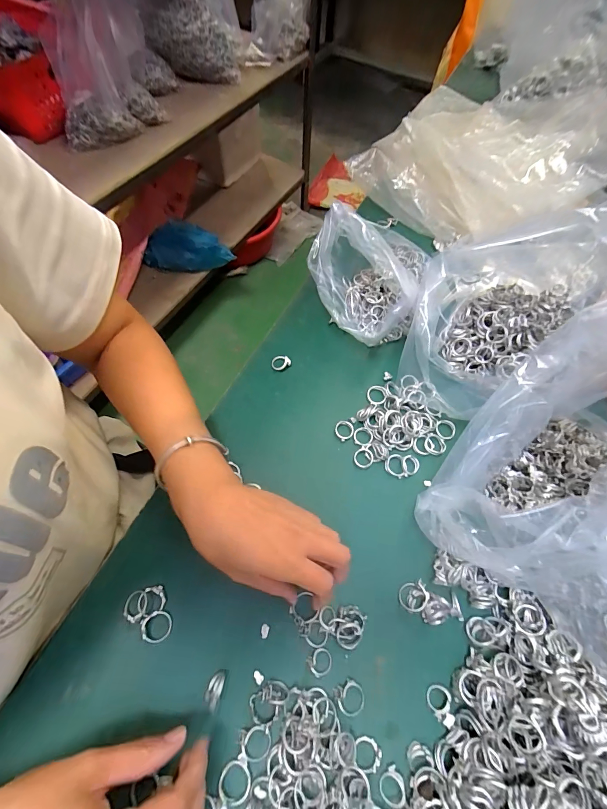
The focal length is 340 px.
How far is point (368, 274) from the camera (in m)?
0.359
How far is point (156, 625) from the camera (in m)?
0.268
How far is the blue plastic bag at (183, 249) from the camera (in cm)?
112.3
